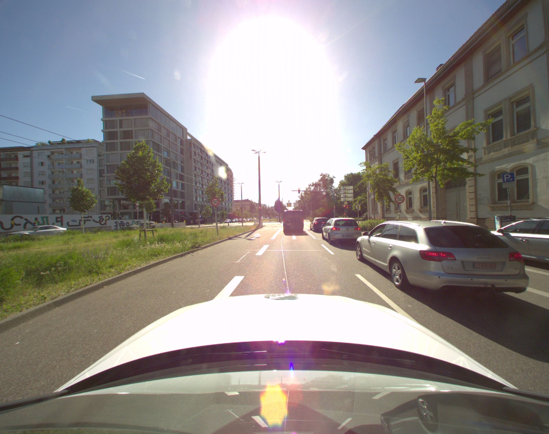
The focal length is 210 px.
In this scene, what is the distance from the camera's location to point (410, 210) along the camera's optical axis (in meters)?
21.5

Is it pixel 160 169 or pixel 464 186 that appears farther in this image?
pixel 464 186

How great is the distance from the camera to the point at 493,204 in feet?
40.9

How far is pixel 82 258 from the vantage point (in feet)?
21.2

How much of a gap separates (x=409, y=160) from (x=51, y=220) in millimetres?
42624

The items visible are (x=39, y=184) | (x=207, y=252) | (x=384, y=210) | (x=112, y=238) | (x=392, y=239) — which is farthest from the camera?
(x=39, y=184)

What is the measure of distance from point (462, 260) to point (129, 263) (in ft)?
28.4

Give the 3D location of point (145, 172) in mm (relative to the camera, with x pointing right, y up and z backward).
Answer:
(-6784, 2170, -10478)

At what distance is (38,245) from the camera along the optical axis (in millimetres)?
14173

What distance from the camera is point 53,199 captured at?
2534 inches

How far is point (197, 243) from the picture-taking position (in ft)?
32.9

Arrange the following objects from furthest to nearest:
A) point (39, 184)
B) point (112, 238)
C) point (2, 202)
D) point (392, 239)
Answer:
point (39, 184), point (2, 202), point (112, 238), point (392, 239)

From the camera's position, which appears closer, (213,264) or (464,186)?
(213,264)

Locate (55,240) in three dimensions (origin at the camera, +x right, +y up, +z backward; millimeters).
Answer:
(-19176, -2079, -17679)

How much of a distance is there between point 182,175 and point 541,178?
261 feet

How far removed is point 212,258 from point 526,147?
1644 cm

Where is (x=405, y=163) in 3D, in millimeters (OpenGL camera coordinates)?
(7825, 3157, -12651)

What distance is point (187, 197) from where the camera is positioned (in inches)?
2963

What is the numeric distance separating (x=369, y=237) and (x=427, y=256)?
2788mm

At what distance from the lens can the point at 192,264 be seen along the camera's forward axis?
22.2 ft

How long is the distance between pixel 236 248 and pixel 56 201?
287ft

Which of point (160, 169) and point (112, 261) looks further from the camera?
point (160, 169)

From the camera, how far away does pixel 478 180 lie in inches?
532
